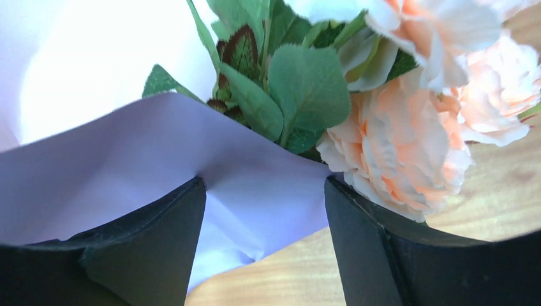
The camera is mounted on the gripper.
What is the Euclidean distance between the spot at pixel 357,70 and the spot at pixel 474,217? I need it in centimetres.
13.9 cm

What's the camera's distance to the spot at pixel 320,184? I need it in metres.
0.143 m

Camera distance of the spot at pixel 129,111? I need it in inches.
3.9 in

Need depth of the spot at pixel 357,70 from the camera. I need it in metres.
0.095 m

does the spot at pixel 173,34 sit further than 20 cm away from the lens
Yes

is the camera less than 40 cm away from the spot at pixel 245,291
Yes

